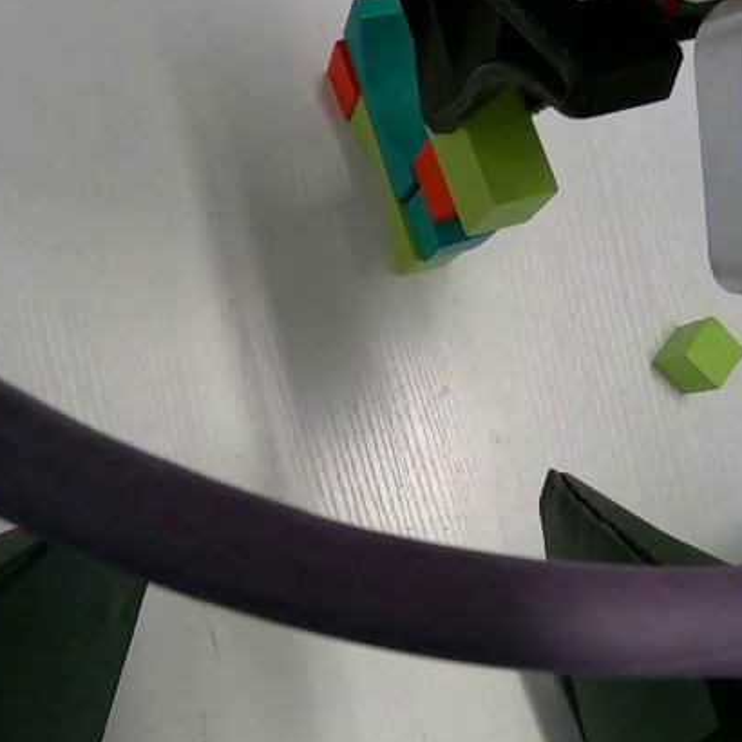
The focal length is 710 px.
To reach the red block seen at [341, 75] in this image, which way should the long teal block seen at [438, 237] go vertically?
Up.
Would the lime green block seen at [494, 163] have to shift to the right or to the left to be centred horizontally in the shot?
Left.
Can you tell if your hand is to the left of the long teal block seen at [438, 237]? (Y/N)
Y.
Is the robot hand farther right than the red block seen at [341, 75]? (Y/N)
Y.
